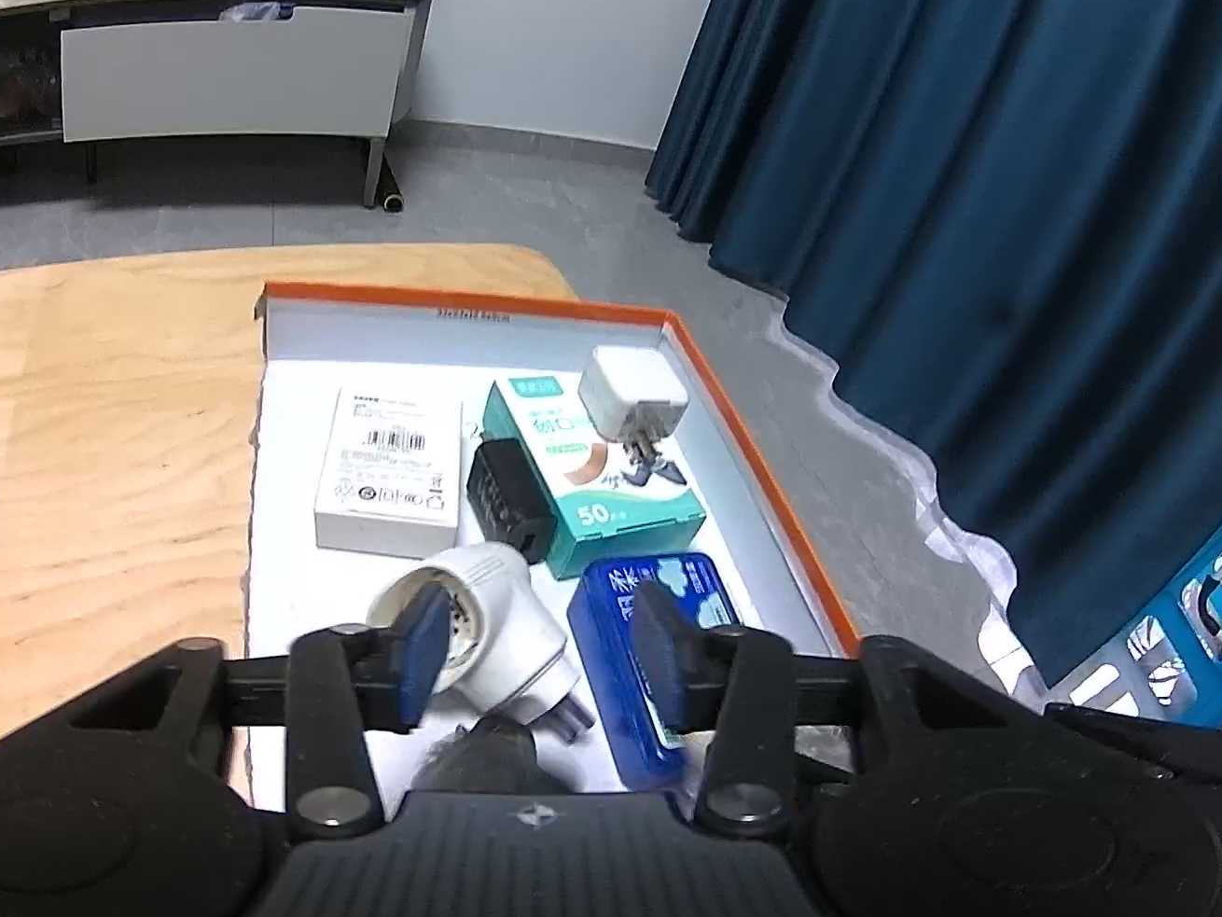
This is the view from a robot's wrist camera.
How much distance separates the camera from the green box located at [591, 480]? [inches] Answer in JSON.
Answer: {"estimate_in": 11.9}
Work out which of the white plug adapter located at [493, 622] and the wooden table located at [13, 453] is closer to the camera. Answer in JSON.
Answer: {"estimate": "white plug adapter"}
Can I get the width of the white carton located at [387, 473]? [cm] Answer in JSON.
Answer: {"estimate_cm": 5.8}
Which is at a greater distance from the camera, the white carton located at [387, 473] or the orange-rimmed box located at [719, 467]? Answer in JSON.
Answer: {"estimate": "orange-rimmed box"}
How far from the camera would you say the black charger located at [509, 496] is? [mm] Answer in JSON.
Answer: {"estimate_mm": 286}
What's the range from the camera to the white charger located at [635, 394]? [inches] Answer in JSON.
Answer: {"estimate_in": 12.2}
